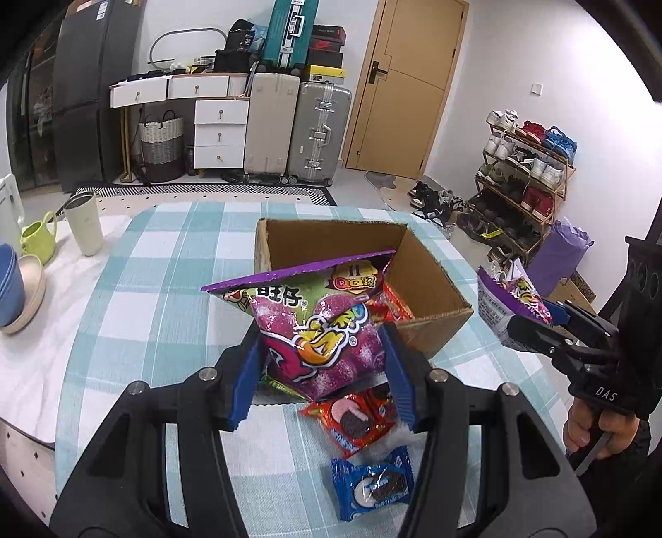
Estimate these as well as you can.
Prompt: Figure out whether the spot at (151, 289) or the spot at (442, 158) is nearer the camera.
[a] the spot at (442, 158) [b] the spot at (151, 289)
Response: [b] the spot at (151, 289)

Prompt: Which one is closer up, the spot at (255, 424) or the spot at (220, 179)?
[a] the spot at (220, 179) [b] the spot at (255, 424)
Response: [b] the spot at (255, 424)

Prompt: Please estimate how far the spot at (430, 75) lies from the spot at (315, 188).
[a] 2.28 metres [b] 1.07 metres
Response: [a] 2.28 metres

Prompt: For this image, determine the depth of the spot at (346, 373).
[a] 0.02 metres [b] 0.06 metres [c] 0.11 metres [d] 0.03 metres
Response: [c] 0.11 metres

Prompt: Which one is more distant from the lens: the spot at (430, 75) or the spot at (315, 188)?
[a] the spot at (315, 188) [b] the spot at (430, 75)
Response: [b] the spot at (430, 75)

